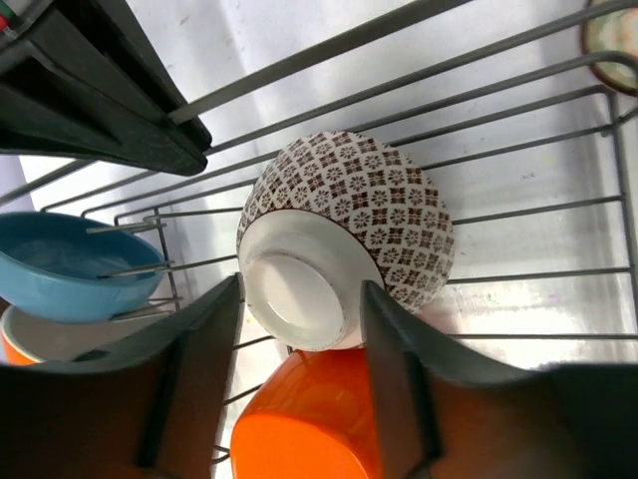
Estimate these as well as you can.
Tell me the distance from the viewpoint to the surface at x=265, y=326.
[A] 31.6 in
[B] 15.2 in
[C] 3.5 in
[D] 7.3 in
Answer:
D
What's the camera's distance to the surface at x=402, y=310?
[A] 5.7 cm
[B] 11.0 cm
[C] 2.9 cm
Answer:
B
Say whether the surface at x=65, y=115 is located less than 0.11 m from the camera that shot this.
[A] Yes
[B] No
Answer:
B
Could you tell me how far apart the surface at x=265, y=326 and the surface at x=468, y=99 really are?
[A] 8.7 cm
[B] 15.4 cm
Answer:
B
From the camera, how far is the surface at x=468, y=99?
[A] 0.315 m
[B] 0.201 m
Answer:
B
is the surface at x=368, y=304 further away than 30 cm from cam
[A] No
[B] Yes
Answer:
A
